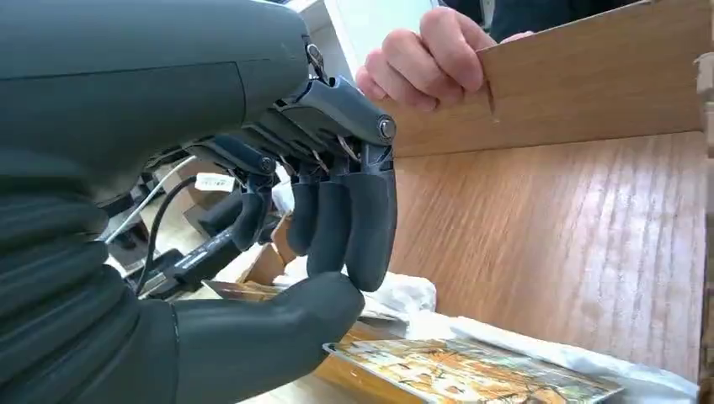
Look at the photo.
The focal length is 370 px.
What's the distance to the spot at pixel <224, 224> from the camera position? Answer: Around 49 cm
